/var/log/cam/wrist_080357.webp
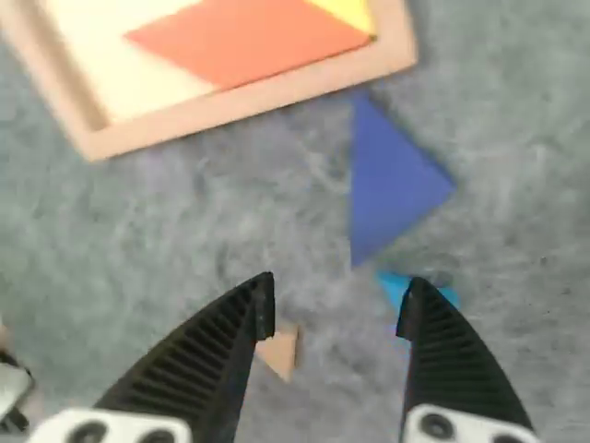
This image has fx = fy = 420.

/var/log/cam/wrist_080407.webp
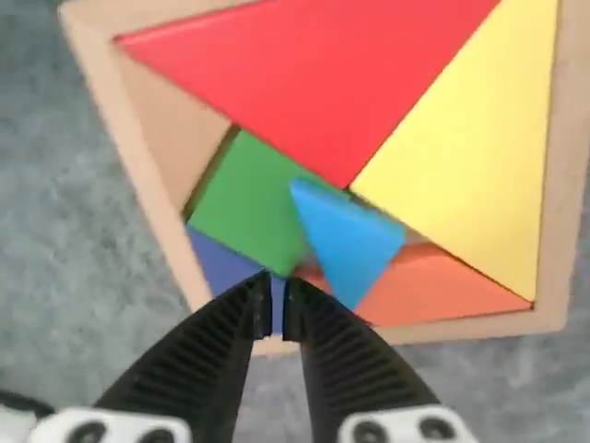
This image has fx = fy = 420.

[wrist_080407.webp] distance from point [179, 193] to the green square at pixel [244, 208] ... 2.1 cm.
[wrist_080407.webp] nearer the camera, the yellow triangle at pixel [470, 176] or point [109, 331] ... The yellow triangle at pixel [470, 176].
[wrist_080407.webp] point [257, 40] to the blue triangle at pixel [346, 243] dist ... 6.0 cm.
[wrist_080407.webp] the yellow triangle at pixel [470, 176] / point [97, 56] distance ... 10.2 cm.
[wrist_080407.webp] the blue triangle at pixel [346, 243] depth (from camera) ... 12.2 cm.
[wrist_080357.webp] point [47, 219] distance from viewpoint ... 18.6 cm.
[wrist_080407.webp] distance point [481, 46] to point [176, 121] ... 7.9 cm.
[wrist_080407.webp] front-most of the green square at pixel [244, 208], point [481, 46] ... Point [481, 46].
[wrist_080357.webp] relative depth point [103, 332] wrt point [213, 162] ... 5.9 cm.
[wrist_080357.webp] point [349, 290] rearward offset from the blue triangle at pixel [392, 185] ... 3.1 cm.
